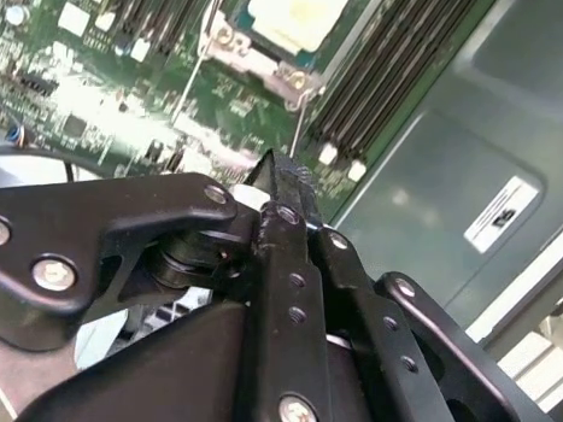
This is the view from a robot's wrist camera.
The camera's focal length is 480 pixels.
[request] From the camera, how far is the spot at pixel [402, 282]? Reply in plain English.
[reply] 12.7 cm, roughly.
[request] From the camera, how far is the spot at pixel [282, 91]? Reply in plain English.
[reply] 26.7 cm, roughly.
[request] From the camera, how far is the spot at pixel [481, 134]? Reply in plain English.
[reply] 22.5 cm, roughly.
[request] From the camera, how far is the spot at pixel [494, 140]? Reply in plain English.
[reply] 21.6 cm, roughly.
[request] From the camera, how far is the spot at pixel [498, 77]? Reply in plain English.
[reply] 23.6 cm, roughly.
